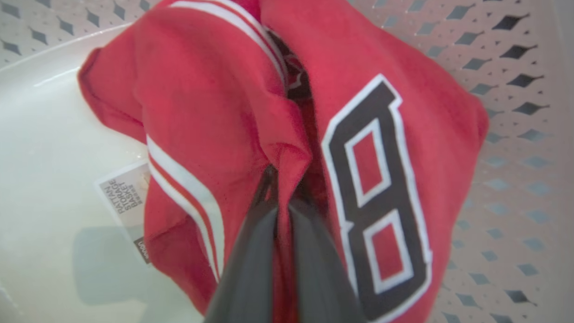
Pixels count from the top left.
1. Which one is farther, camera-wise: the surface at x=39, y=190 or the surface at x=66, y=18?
The surface at x=39, y=190
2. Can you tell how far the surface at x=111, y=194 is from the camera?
5.2 inches
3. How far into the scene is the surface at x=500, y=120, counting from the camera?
3.8 inches
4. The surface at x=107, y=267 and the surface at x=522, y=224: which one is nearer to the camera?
The surface at x=522, y=224
